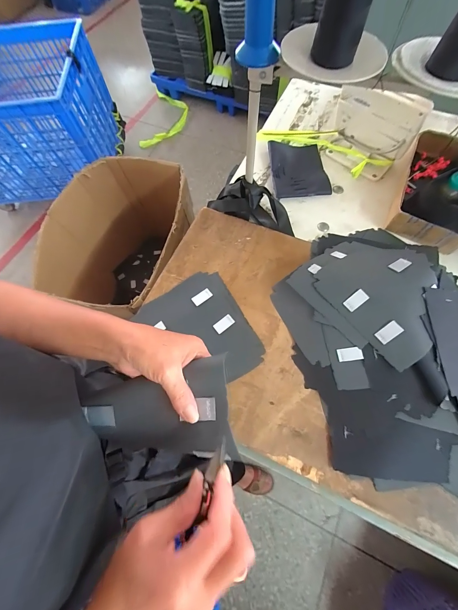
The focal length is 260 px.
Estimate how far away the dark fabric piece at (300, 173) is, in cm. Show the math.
Edge pixels: (271, 176), (328, 176)
Real size ≈ 13.3 cm
Size in the image = 328 − 271 = 57 px
Distance = focal length × real size ÷ size in the image = 260 × 13.3 ÷ 57 = 60.7 cm
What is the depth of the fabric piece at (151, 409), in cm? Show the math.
Edge pixels: (82, 408), (228, 408)
Real size ≈ 14.9 cm
Size in the image = 228 − 82 = 146 px
Distance = focal length × real size ÷ size in the image = 260 × 14.9 ÷ 146 = 26.5 cm
